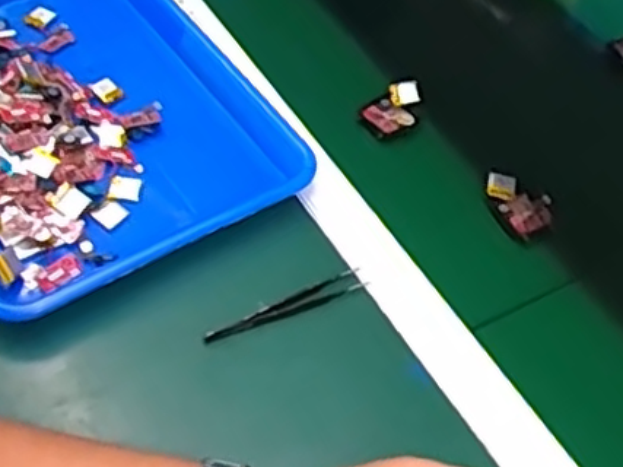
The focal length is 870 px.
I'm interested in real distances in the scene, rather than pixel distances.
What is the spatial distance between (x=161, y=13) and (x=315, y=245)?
263 mm

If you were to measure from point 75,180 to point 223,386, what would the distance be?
181mm

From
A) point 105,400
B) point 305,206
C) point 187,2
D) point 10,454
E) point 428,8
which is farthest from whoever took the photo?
point 428,8

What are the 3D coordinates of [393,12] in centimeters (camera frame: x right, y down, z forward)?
(18.9, -51.2, 201.4)

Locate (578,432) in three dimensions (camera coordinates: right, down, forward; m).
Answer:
(0.170, 0.127, 0.566)

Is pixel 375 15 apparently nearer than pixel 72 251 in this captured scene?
No

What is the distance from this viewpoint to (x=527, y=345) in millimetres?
582

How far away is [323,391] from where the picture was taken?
534 millimetres

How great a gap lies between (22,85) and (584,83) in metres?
0.855

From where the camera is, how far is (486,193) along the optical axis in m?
0.633

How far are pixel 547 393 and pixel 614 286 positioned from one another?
31.40 inches

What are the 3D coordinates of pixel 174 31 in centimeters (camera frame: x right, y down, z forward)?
(-11.0, -16.3, 69.3)

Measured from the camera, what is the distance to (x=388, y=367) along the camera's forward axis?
54.5 centimetres

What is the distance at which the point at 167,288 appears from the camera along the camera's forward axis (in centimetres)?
54.4

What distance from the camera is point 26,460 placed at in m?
0.416

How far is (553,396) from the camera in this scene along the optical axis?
0.574 meters

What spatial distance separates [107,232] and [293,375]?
16.0cm

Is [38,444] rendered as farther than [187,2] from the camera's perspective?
No

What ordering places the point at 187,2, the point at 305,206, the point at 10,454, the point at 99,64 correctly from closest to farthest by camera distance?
the point at 10,454
the point at 305,206
the point at 99,64
the point at 187,2

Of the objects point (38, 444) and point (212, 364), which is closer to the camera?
point (38, 444)

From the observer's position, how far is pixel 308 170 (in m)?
0.601

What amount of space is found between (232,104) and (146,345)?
0.674 feet

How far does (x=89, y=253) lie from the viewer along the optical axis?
565 mm
